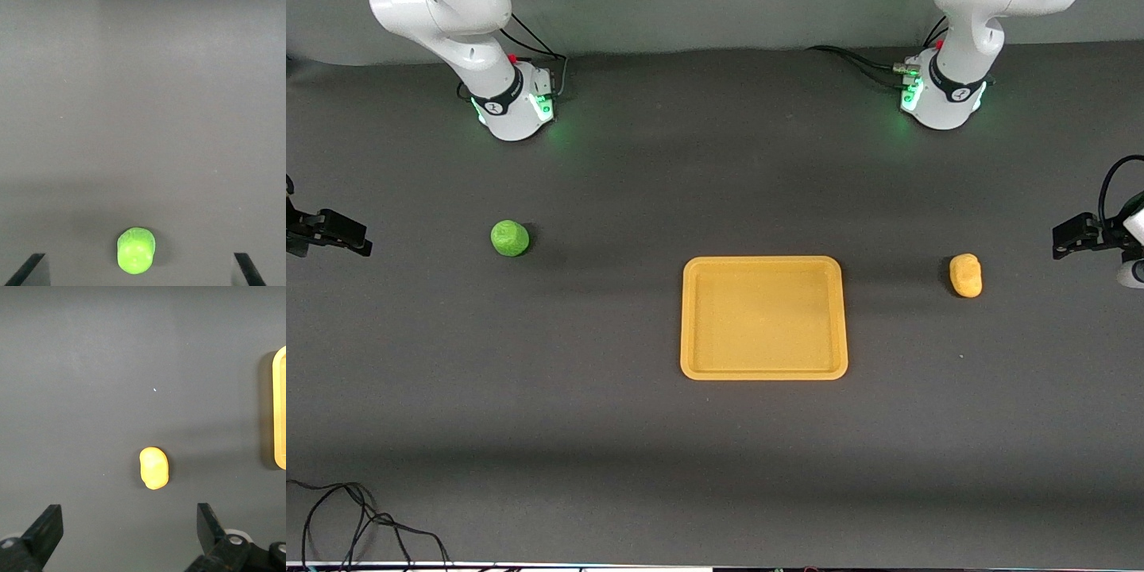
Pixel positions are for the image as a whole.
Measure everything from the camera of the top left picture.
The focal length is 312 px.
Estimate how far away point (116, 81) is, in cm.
53.7
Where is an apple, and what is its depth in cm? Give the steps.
Location: (136, 250)
Opposite edges: (136, 226), (136, 274)
Span in pixels = 274 - 226 = 48 px
Real span ~ 8.3 cm
Depth = focal length * real span / span in pixels = 312 * 8.3 / 48 = 54.0 cm
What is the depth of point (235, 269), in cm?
14.0
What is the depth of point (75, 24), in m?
0.518
